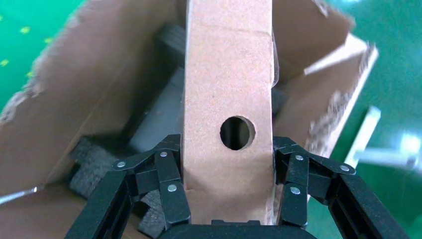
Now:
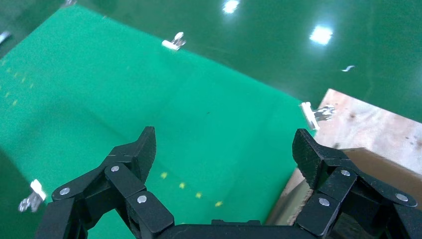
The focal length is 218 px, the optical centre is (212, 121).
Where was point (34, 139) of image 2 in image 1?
out of view
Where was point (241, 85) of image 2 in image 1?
out of view
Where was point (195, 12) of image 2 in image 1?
out of view
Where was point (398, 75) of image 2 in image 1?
out of view
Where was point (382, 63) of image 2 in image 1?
out of view
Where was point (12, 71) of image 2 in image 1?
out of view
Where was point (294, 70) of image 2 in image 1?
out of view
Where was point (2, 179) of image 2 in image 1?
out of view
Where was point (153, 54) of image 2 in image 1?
out of view
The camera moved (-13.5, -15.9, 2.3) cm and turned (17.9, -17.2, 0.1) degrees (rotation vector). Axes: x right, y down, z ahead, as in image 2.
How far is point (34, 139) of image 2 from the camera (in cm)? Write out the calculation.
Match in image 1: out of view, so can't triangulate
Depth by eye ~ 64.3 cm
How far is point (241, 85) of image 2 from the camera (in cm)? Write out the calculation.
Match in image 1: out of view, so can't triangulate
Depth by eye ~ 55.0 cm
